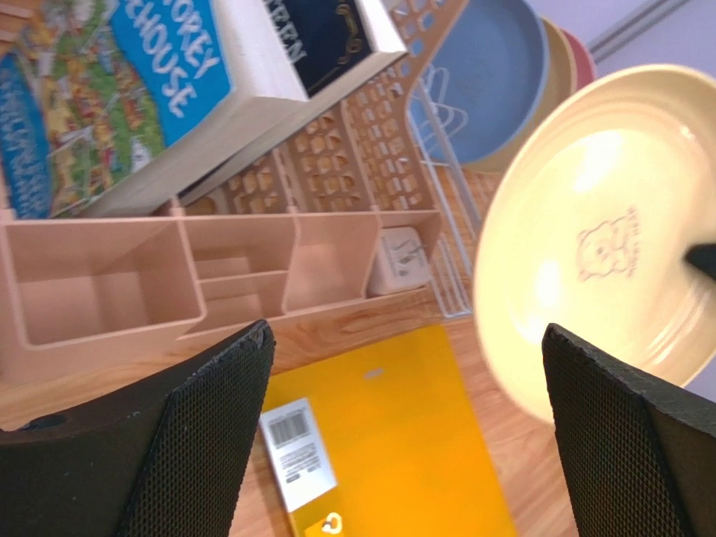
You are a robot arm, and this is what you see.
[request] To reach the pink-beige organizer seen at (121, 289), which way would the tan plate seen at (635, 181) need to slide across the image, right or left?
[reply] left
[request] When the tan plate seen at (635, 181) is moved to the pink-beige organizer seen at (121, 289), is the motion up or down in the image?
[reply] down
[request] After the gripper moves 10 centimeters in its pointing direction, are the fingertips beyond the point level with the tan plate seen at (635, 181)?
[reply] no
